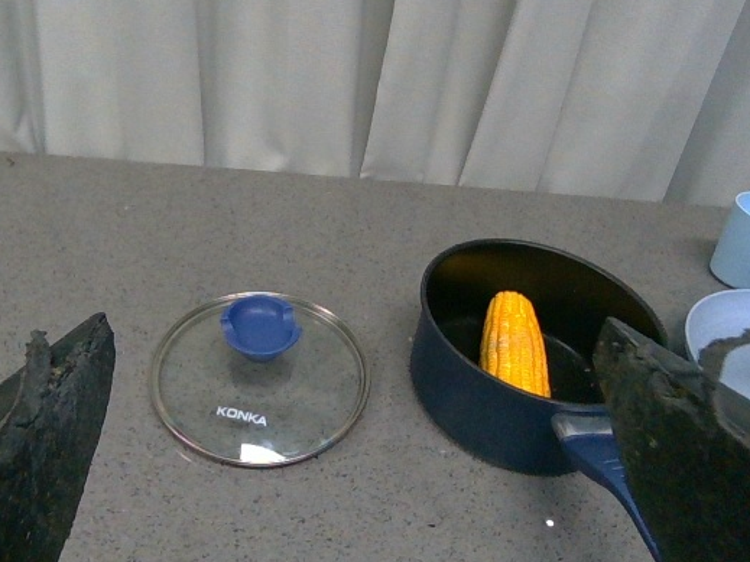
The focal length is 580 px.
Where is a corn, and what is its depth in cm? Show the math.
Location: (510, 344)
Edge pixels: (481, 350), (542, 341)
Size in pixels = sqrt((542 - 481)^2 + (350 - 341)^2) = 62 px
Real size: about 4.6 cm
Distance from the camera = focal length * real size / size in pixels = 580 * 4.6 / 62 = 43.0 cm
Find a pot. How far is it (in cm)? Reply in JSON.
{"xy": [520, 431], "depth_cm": 36.6}
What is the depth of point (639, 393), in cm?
8.7
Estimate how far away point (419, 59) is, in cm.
63.1
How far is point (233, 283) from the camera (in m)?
0.55
